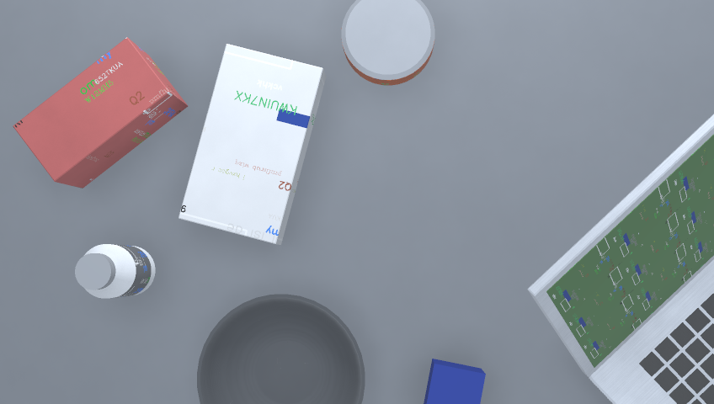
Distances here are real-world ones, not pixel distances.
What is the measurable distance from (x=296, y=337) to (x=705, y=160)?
388 mm

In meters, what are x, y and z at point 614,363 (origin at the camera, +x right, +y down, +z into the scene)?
(0.231, 0.145, 0.854)

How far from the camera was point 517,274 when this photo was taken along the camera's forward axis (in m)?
0.874

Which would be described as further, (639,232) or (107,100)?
(107,100)

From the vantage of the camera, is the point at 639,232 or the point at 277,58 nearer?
the point at 639,232

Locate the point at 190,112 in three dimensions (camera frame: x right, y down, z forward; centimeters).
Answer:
(-15.7, -8.5, 89.7)

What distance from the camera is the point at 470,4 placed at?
0.893 metres

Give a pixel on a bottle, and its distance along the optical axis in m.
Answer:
(115, 271), 0.793 m

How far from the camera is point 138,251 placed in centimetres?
86.1

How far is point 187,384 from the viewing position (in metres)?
0.880

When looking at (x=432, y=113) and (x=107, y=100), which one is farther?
(x=432, y=113)

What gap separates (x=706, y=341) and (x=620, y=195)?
0.150 metres

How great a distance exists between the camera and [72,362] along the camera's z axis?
0.886 m

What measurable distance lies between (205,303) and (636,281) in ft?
1.263

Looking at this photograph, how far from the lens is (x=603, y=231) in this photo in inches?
26.84

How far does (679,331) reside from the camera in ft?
2.796

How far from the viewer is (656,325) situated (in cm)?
85.4

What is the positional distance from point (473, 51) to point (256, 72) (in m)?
0.204
